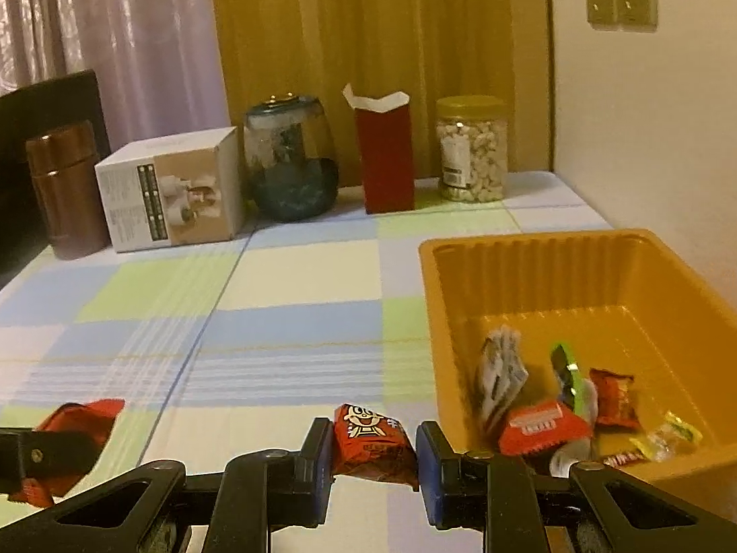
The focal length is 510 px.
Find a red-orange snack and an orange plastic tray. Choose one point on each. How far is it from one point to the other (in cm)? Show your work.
Red-orange snack: at (374, 449), depth ≈ 13.1 cm
Orange plastic tray: at (628, 306), depth ≈ 41.3 cm
Offset in the image plane ≈ 23.2 cm
Depth offset = 41.3 − 13.1 = 28.2 cm
Total distance = √(offset in the image plane² + depth offset²) = √(23.2² + 28.2²) = 36.5 cm
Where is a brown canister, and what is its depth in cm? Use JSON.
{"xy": [64, 157], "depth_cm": 60.6}
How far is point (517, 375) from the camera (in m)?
0.28
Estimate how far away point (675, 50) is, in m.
0.37
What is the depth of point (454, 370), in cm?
27.4
